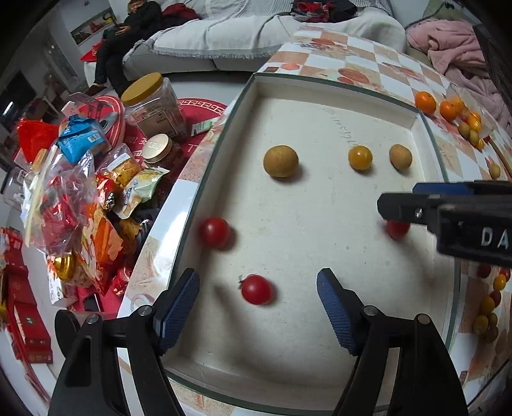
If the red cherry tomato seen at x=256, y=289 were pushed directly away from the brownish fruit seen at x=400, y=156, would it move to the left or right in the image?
Left.

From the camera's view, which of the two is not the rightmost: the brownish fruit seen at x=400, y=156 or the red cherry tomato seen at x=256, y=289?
The red cherry tomato.

